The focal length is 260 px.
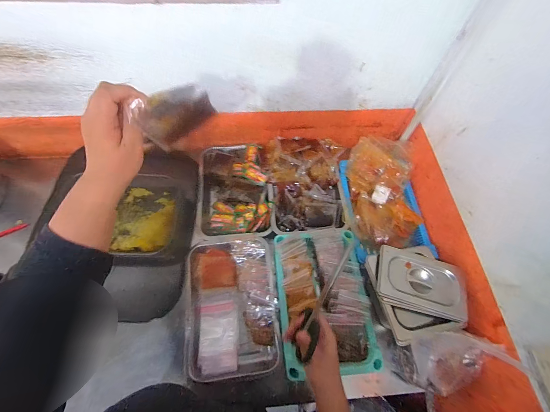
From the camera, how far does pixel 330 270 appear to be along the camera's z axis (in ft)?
1.984

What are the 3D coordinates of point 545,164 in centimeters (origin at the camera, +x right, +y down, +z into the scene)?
(42.3, -6.6, 40.0)

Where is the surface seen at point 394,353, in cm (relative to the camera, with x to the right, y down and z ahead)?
(26.7, 32.9, 57.3)

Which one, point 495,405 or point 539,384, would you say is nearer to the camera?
point 539,384

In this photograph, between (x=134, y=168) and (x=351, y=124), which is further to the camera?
(x=351, y=124)

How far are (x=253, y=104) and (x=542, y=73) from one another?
547 mm

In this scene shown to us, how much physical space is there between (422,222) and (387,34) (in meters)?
0.449

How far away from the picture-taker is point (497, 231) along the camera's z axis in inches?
18.82

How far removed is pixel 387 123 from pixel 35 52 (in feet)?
2.810

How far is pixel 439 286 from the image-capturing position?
0.539 metres

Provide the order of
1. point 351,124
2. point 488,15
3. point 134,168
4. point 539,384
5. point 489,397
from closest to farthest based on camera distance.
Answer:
point 134,168 → point 539,384 → point 488,15 → point 489,397 → point 351,124

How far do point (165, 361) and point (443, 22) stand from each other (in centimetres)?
90.9

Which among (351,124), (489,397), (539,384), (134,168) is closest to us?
(134,168)

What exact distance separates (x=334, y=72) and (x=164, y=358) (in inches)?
29.59

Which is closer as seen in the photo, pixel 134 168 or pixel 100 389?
pixel 134 168

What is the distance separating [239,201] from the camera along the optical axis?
697mm

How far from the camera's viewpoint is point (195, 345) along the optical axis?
0.551m

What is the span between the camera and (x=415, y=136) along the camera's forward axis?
27.98 inches

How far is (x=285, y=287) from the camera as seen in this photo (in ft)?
1.953

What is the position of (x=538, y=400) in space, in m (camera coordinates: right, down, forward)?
(0.432, 0.319, 0.422)

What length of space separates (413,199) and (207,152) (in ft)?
1.993

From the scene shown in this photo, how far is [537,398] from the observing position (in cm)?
42.5

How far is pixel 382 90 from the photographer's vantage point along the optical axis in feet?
2.116
